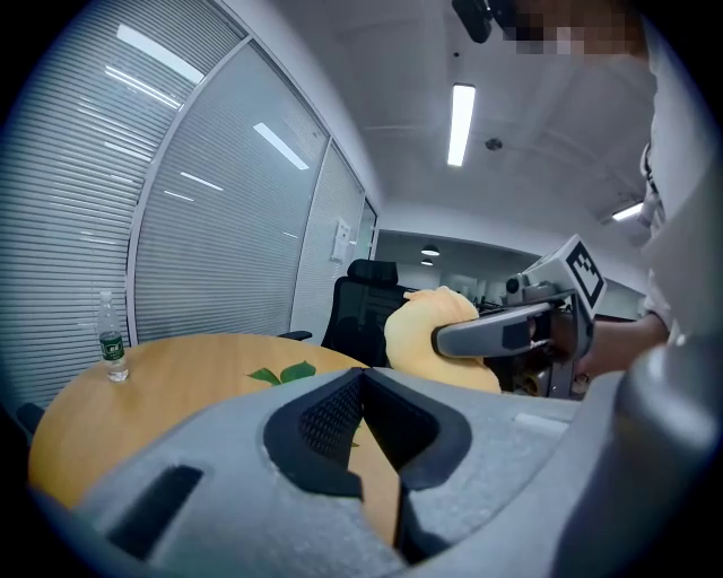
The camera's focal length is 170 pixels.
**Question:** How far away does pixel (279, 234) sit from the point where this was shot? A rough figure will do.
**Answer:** 114 centimetres

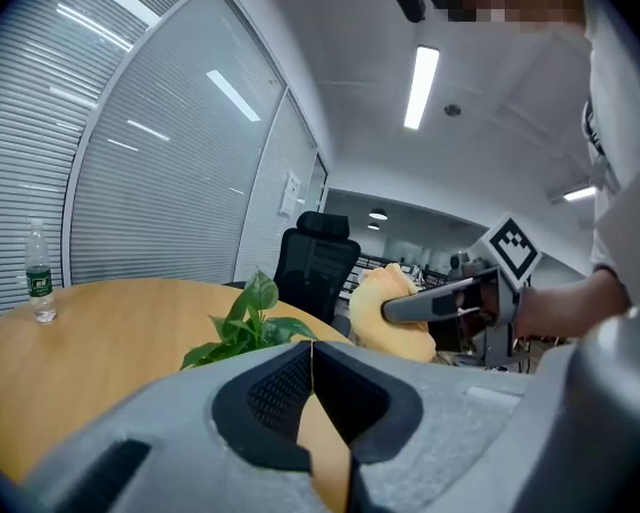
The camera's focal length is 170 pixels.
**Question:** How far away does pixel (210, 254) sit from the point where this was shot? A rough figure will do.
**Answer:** 107 centimetres

